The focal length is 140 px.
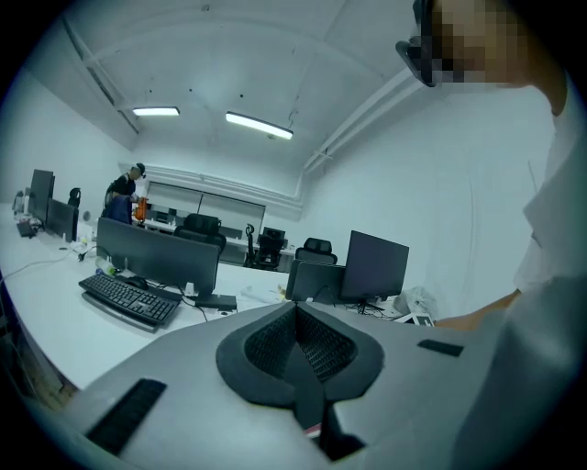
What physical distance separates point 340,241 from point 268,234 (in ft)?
4.882

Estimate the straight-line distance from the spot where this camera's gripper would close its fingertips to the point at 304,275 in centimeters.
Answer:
62.0

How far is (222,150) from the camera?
3.048 metres

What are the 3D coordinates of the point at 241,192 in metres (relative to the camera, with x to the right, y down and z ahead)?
(-1.346, -1.091, 3.344)

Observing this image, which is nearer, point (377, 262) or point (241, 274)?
point (377, 262)

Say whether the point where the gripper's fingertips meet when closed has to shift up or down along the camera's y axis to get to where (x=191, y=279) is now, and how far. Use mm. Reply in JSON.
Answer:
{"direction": "down", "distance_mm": 161}

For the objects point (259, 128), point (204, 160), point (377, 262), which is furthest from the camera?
point (204, 160)

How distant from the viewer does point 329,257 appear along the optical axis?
5.438 feet

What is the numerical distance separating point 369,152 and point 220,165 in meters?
3.319

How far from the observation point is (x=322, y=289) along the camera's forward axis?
74.3 cm

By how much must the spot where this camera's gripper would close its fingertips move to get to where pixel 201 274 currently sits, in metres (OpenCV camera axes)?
(-0.446, 0.132, 0.459)

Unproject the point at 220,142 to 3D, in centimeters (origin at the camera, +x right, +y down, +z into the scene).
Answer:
(-195.7, -245.4, 303.3)

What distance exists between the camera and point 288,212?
12.840 ft

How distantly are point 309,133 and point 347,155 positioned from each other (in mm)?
994

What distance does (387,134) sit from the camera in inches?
56.48

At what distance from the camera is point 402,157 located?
1.224m

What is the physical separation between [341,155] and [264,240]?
7.778ft

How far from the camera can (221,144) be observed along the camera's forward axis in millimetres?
3033

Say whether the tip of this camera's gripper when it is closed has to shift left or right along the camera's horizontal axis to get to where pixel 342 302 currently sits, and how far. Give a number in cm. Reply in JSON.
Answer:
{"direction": "right", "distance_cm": 29.3}

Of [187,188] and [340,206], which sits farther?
[187,188]

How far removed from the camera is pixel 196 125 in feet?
7.946

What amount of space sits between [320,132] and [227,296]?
3.219 meters

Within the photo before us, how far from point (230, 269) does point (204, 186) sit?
127.97 inches

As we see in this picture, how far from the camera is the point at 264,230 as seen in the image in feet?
10.545

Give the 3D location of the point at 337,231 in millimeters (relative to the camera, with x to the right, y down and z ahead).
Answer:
(710, -49, 2226)

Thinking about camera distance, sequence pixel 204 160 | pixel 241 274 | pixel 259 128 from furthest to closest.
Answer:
pixel 204 160 → pixel 259 128 → pixel 241 274

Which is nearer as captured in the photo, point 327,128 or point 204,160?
point 327,128
